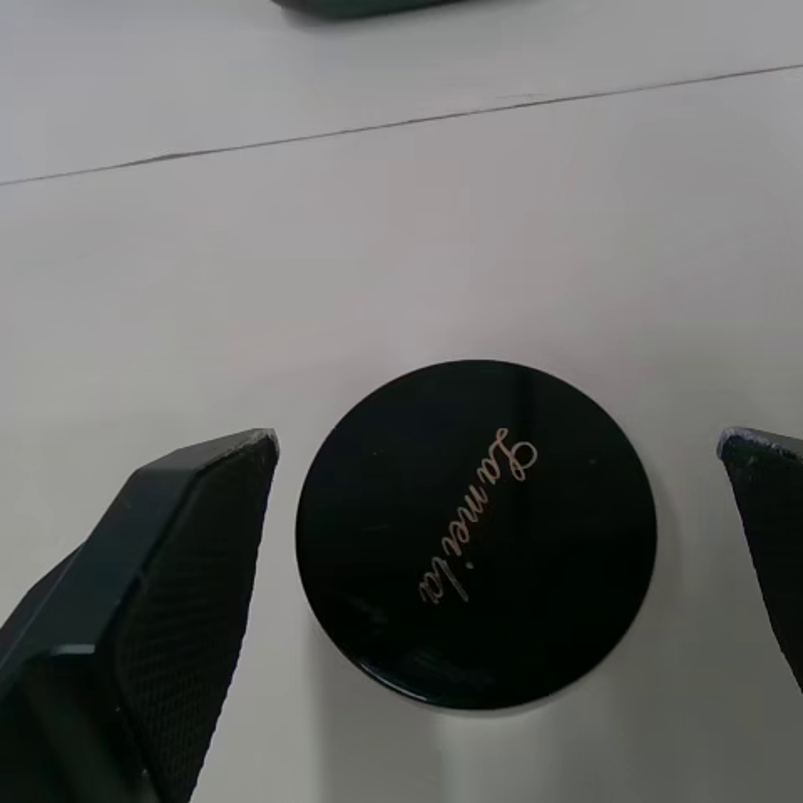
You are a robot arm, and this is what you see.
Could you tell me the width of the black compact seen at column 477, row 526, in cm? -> About 5.0 centimeters.
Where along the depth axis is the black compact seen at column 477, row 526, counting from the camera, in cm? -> About 9.1 centimeters.
